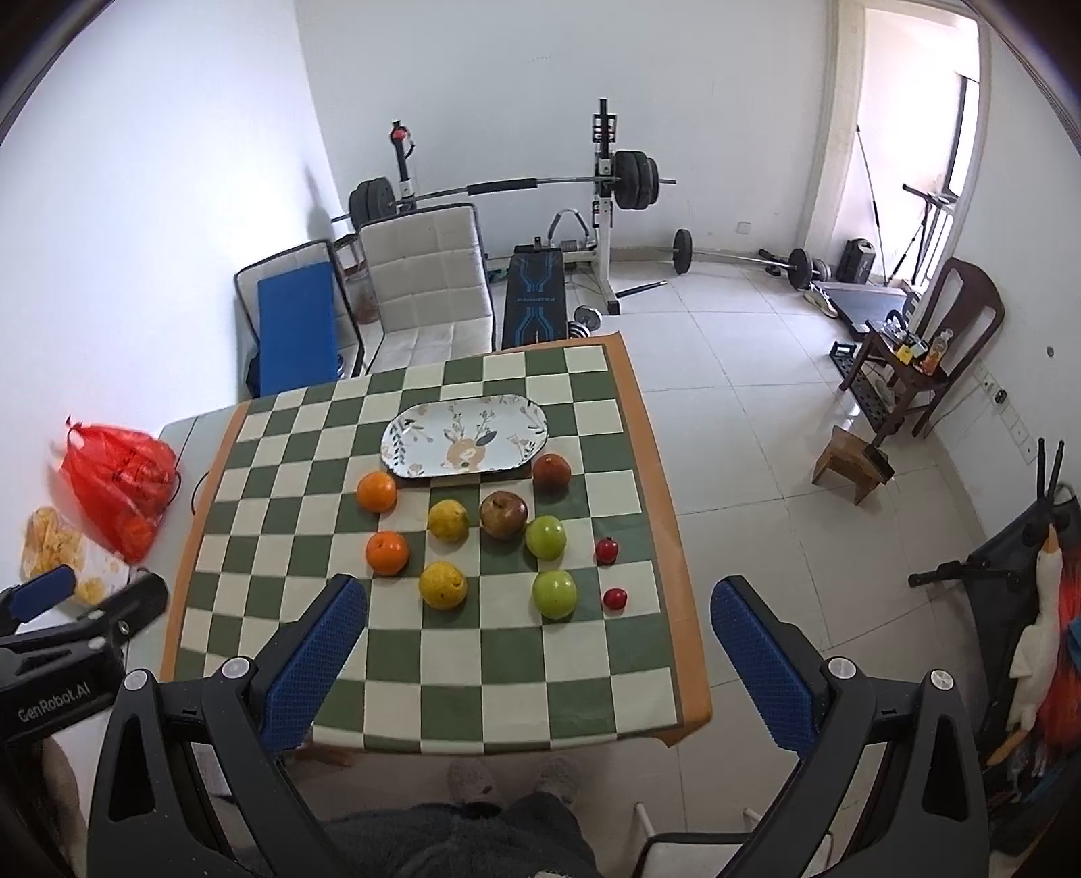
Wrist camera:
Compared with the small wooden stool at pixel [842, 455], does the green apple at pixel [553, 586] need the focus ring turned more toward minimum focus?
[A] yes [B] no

[A]

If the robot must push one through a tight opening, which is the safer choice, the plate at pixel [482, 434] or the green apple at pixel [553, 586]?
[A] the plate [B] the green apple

[B]

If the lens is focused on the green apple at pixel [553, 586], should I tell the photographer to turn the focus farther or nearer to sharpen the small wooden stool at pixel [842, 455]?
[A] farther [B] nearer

[A]

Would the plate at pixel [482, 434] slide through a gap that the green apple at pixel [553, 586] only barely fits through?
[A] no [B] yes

[A]

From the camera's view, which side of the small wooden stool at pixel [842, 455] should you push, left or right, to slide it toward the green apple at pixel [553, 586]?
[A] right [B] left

[A]

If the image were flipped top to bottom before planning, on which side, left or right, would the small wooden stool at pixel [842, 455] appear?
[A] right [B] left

[A]

